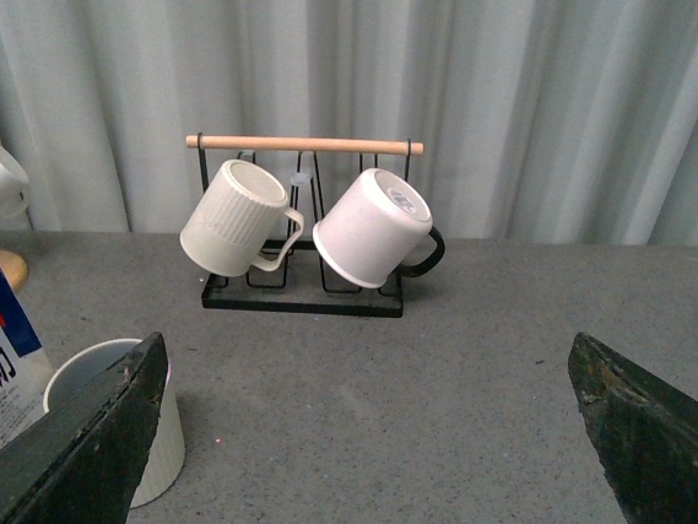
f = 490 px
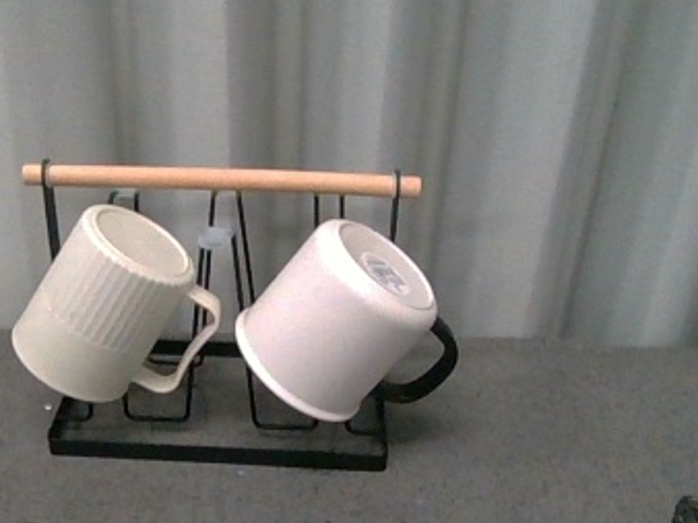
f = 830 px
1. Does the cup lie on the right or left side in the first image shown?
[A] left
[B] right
A
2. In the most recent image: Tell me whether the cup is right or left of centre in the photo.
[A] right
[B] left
B
